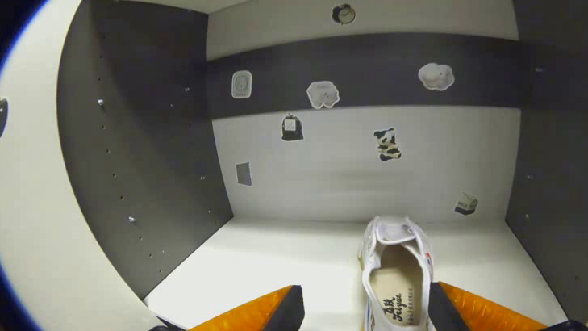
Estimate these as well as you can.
Depth order question: does the open shoe cabinet at pixel column 144, row 144 come after the point at column 324, row 154 going away from the camera?
no
Could you check which is nearer to the camera, the point at column 542, row 297 or the point at column 497, row 127?
the point at column 542, row 297
If I'm looking through this camera, how far away is the point at column 496, row 196? I need it in mm.
approx. 300 mm
Quick one: depth of the point at column 352, row 114? I need it in mm.
approx. 349 mm
Report the depth value at the point at column 274, row 240. I need it in mm.
approx. 387 mm
What depth would a depth sensor at the camera report for the point at column 289, row 81? I need it in mm.
approx. 368 mm
What's the distance between the point at column 352, row 114 and the open shoe cabinet at pixel column 144, row 144? I need it in mm.
approx. 293 mm
how far is it the point at column 289, row 81 to the point at column 497, row 127
I need it in mm.
approx. 314 mm
